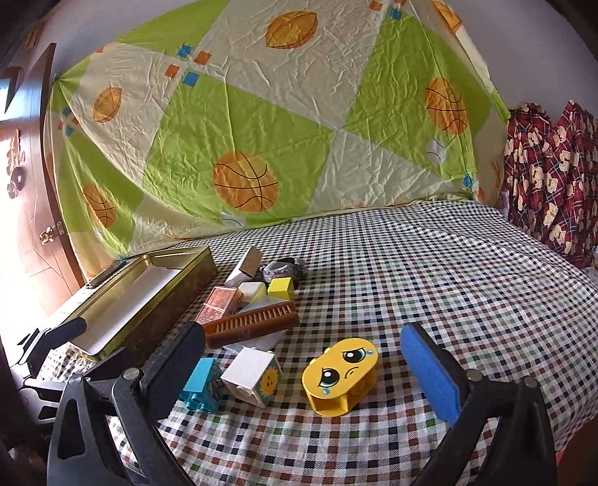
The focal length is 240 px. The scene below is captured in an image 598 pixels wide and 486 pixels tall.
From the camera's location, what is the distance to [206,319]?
9.55 inches

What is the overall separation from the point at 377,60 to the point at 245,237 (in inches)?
21.57

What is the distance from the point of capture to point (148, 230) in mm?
603

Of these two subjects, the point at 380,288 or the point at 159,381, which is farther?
the point at 380,288

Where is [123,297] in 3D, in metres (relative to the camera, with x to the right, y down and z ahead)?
(-0.344, 0.100, 0.359)

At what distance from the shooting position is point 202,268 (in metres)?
0.368

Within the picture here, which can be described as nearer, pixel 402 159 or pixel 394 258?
pixel 394 258

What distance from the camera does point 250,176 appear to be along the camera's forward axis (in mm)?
533

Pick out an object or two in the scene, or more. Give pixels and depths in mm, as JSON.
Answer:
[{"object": "blue brick", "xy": [204, 380], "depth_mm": 152}, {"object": "white brick", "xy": [252, 374], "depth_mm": 154}, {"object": "dark crumpled wrapper", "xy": [284, 269], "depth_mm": 306}, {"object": "white card box", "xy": [246, 265], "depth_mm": 329}, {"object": "yellow sad-face brick", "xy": [340, 374], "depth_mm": 142}, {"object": "brown chocolate-like block", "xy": [219, 303], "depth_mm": 253}]

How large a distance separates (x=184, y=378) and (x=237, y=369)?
0.093 m

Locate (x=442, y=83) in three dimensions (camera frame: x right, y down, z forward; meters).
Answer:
(0.361, -0.415, 0.417)

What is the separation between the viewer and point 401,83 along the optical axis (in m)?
0.434

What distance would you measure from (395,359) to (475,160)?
1.898 feet

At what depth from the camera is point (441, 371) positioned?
65mm

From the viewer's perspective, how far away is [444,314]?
0.205 meters

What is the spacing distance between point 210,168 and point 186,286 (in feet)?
1.062

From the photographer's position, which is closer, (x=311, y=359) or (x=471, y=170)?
(x=311, y=359)

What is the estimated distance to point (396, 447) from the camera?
100 millimetres
